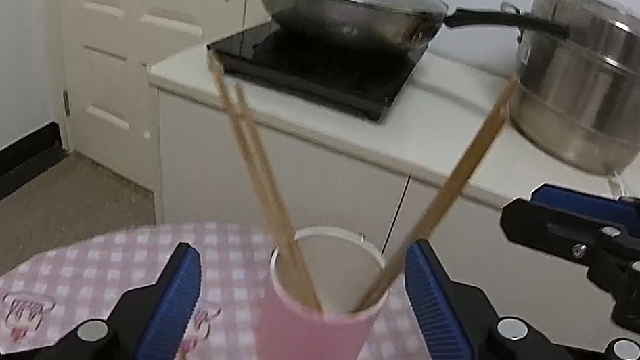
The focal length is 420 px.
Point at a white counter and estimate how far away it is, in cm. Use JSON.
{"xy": [442, 137], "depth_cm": 54.9}
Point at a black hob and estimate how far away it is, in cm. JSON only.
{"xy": [321, 63], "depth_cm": 60.0}
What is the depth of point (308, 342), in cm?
24.7
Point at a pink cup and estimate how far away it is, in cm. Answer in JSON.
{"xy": [310, 345], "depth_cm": 24.8}
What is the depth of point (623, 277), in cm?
9.6
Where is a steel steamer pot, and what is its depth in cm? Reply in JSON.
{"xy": [598, 83], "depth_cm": 47.0}
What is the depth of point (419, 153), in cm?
49.9
